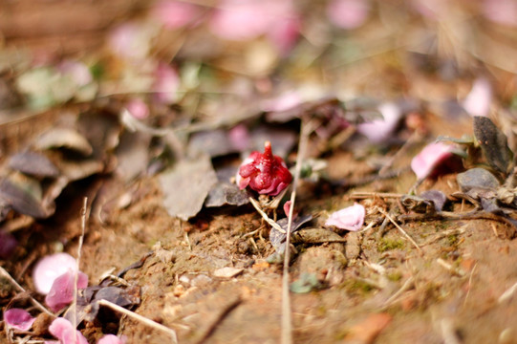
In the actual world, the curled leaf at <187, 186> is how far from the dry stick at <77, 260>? Roughly 3.9 cm.
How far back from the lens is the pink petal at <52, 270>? Roughly 19.1 cm.
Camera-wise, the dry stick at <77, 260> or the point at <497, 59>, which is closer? The dry stick at <77, 260>.
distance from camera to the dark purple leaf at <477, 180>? Roughly 17.8 cm.
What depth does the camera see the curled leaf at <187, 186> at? Roughly 19.9 cm.
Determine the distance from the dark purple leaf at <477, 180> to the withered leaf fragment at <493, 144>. Roughly 1.1 cm.
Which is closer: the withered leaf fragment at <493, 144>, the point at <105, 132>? The withered leaf fragment at <493, 144>.
